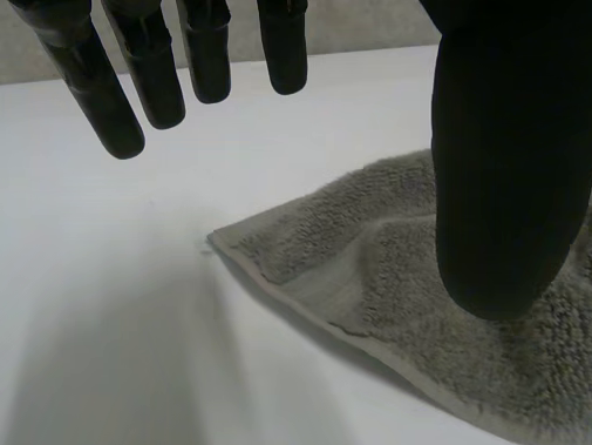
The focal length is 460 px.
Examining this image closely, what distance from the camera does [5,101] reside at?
525 millimetres

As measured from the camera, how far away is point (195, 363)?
0.677ft

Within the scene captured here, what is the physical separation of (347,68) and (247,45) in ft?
0.481

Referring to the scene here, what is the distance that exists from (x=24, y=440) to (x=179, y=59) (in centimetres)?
55.2

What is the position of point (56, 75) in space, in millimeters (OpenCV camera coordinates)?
(-311, -191, 593)

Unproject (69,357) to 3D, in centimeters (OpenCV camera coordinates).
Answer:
(-10.4, 6.2, 20.7)

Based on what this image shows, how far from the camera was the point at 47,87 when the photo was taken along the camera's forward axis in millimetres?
567

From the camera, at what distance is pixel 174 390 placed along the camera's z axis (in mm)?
195

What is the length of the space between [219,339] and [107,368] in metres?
0.051

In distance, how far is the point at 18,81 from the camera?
1.911 ft

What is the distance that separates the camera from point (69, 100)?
0.520 meters

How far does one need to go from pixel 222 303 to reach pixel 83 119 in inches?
12.97

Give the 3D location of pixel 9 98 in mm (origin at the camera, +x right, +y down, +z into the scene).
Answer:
(-336, -146, 533)

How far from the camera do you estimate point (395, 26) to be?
71.0cm

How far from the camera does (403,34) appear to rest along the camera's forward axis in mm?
721

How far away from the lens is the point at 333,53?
2.297 ft

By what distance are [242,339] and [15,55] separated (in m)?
0.546

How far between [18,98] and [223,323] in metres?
0.465
